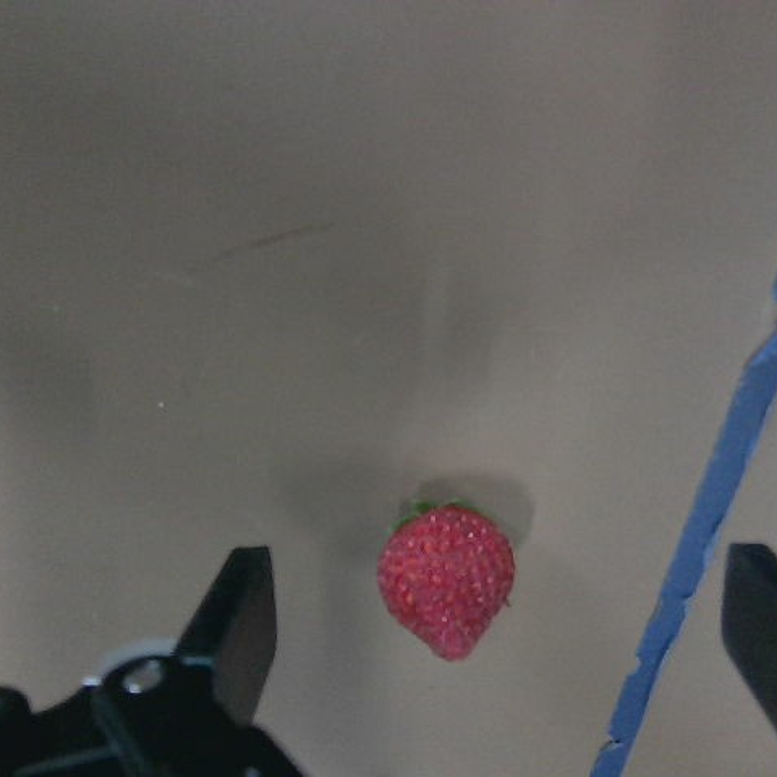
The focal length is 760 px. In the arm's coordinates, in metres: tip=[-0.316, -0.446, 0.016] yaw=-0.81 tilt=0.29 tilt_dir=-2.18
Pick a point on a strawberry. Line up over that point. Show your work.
Strawberry: pixel (445, 562)
Spot straight below the gripper: (490, 540)
Offset right in the image ≈ -0.011 m
Offset up in the image ≈ -0.002 m
Image right, in the arm's axes = (cos(yaw), sin(yaw)) = (cos(-0.81), sin(-0.81)) = (0.689, -0.724)
Image up, in the arm's axes = (-sin(yaw), cos(yaw)) = (0.724, 0.689)
Move = offset right * image right + offset up * image up = -0.011 * (0.689, -0.724) + (-0.002) * (0.724, 0.689) = (-0.009, 0.007) m
New position = tip + move = (-0.316, -0.446) + (-0.009, 0.007) = (-0.325, -0.439) m
Length of the move = sqrt((-0.009)^2 + 0.007^2) = 0.011 m
Lined up before moving (within 0.02 m)? 0.011 < 0.02, so yes
